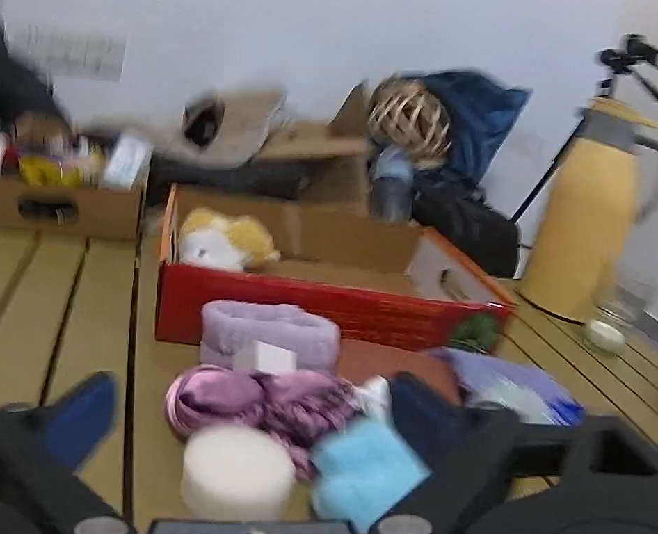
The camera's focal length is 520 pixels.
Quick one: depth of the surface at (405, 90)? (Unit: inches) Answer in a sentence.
The surface at (405, 90) appears at a camera distance of 44 in.
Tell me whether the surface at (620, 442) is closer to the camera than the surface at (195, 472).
yep
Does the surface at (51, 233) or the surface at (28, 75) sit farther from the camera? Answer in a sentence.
Comparing the surface at (28, 75) and the surface at (51, 233), the more distant object is the surface at (28, 75).
